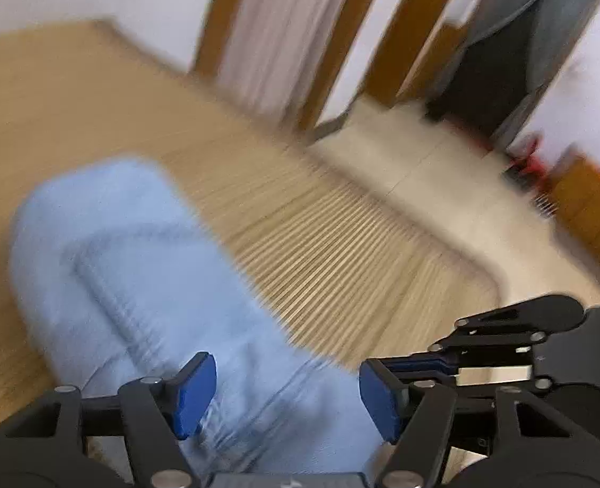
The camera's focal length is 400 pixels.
**Question:** Is the surface at x=289, y=160 or the surface at x=575, y=188 the nearer one?
**Answer:** The surface at x=289, y=160

**Question:** Camera distance of the surface at x=271, y=7 in m?
**Answer:** 1.05 m

**Question:** Where along the depth axis is the surface at x=478, y=3, counting from the camera in m?
**Answer:** 2.74 m

**Question:** The surface at x=99, y=108 and the surface at x=558, y=35: how much farther off is the second one in m?
**Answer:** 2.13 m

**Question:** How far is the surface at x=575, y=235 from where the picture was taken in m?
**Answer:** 2.71 m

